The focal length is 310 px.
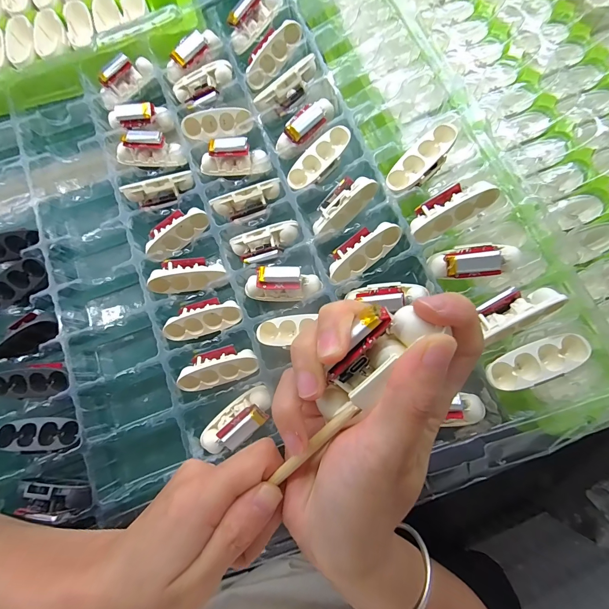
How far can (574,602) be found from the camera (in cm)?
58.6

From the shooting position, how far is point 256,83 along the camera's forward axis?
12.14 inches

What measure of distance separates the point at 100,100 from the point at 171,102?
79 mm

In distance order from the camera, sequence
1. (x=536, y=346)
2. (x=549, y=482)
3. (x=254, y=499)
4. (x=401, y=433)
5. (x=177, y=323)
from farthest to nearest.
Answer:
(x=549, y=482) → (x=177, y=323) → (x=536, y=346) → (x=254, y=499) → (x=401, y=433)

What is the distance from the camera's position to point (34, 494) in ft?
0.764

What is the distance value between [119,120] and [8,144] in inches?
4.97

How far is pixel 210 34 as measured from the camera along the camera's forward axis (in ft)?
1.033

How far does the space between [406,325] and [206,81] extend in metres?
0.318

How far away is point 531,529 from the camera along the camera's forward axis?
755 millimetres

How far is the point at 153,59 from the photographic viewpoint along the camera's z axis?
1.013ft

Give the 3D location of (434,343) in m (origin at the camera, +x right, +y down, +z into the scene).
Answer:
(0.044, 0.013, 0.107)

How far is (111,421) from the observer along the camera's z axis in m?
0.262

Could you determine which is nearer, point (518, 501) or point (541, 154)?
point (541, 154)

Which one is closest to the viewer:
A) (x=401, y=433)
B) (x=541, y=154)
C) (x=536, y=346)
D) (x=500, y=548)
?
(x=401, y=433)

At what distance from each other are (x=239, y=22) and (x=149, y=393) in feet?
1.170

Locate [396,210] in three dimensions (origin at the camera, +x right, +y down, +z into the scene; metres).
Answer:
(0.070, -0.072, 0.240)

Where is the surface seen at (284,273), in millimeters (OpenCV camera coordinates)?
(-16, -25, 252)

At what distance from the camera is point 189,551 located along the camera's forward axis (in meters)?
0.129

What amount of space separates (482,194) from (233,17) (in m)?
0.286

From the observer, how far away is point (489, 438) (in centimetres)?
19.4

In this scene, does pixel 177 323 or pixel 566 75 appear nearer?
pixel 177 323

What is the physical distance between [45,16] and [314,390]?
1.661 ft

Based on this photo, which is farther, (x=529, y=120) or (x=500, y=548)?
(x=500, y=548)
